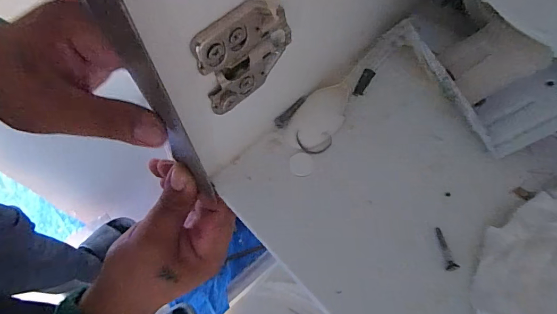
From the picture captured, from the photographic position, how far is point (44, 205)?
171.8 cm

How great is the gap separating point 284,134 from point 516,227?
147 mm

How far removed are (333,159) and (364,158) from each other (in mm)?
20

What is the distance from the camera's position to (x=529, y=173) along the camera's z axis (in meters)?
0.228

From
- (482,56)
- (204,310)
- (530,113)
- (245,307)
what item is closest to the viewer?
(482,56)

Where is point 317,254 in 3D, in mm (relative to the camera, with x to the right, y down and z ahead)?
(23, 57, 212)

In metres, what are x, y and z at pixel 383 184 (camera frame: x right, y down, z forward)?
(0.066, 0.017, 0.227)

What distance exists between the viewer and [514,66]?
192 millimetres

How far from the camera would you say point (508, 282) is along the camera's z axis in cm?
19.1

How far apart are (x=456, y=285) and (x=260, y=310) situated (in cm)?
64.5

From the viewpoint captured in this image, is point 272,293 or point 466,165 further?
point 272,293

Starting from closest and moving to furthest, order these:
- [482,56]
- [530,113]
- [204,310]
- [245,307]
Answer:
[482,56] < [530,113] < [245,307] < [204,310]

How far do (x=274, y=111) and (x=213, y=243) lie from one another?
0.333 feet

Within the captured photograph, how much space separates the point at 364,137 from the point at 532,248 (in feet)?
0.368

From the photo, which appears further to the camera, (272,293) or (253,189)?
(272,293)

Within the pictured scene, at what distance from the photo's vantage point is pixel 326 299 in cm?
19.8

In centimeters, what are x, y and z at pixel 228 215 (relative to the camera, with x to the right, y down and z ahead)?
(-3.5, 4.1, 25.2)

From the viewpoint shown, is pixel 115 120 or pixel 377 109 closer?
pixel 115 120

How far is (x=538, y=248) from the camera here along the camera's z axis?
200 mm

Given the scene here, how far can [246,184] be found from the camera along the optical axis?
23.0cm

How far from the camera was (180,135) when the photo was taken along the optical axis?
241 millimetres

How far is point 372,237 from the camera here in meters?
0.214

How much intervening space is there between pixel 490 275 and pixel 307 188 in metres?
0.110
